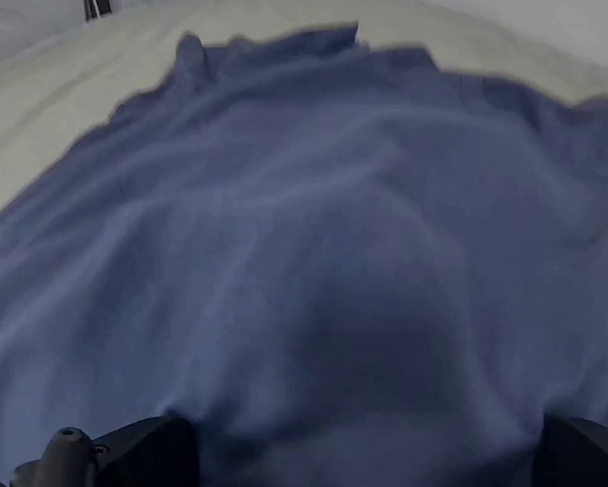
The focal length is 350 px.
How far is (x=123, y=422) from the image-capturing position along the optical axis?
11.6 centimetres

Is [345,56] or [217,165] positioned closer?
[217,165]

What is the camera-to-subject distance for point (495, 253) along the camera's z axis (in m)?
0.15

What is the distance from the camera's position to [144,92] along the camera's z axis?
242mm

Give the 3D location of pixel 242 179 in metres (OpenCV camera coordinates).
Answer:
(-0.034, -0.034, 0.188)

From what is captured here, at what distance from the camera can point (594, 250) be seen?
155 mm

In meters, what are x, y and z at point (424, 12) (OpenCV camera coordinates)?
(0.233, -0.491, 0.604)

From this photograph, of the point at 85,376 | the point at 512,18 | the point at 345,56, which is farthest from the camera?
the point at 512,18

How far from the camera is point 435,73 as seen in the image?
25.8 cm

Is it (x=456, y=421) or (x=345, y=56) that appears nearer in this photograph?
(x=456, y=421)

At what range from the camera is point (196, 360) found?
0.404ft

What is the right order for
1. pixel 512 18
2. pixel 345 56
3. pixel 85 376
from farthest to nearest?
pixel 512 18 > pixel 345 56 > pixel 85 376

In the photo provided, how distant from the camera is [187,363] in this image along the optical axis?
0.12 meters

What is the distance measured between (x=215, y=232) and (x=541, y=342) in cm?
15.2

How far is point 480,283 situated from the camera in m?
0.14

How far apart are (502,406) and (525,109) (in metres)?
0.21

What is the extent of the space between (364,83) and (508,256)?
0.16 meters

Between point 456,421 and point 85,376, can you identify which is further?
point 85,376

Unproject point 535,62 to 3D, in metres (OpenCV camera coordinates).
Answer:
(0.343, -0.288, 0.411)

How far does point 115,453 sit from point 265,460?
50 mm

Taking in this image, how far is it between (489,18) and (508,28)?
0.06 m

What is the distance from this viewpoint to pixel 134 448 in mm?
86

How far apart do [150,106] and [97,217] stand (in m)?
0.11
